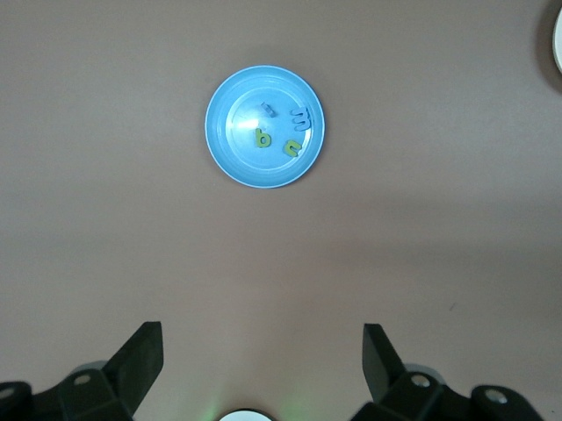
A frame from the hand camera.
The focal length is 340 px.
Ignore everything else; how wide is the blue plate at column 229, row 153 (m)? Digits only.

0.200

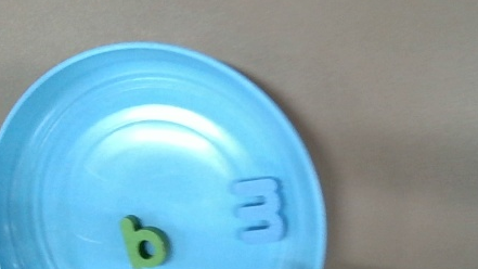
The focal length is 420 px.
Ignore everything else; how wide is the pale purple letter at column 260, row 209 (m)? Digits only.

0.027

